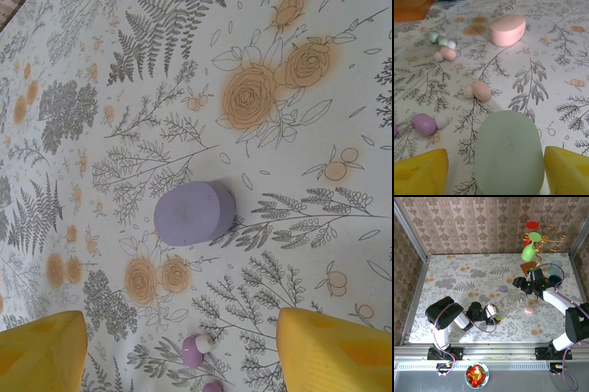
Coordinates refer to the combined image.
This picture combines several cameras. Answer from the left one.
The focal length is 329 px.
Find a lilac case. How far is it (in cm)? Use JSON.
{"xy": [192, 213], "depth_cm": 21.5}
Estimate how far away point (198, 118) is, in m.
0.249
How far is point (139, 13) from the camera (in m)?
0.299
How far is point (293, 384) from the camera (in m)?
0.083
